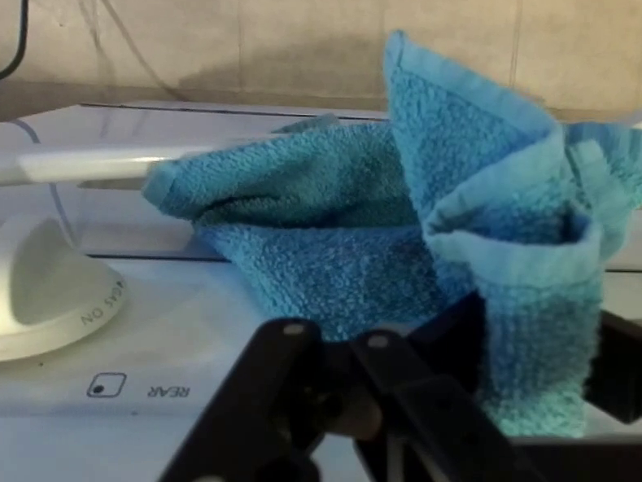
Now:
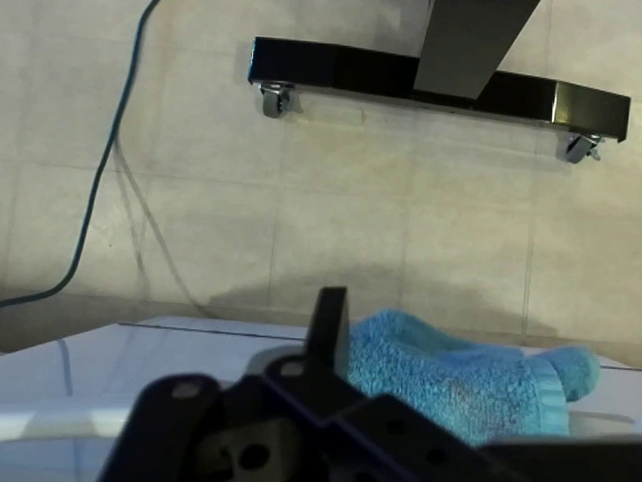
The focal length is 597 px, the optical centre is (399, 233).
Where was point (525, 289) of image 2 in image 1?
[512, 57]
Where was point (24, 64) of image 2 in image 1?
out of view
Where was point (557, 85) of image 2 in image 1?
out of view
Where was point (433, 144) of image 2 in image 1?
out of view
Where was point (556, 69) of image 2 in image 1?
out of view
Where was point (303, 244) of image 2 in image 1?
[271, 16]
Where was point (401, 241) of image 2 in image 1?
[379, 7]
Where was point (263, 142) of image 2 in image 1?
out of view
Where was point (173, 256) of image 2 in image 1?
[132, 34]
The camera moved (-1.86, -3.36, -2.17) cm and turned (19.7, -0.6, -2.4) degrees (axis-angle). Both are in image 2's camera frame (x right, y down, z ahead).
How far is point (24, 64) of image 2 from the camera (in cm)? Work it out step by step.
Same point in image 1: out of view, so can't triangulate
Depth ≈ 107.7 cm
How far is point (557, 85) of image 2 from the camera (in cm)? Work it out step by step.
Same point in image 1: out of view, so can't triangulate
Depth ≈ 95.3 cm
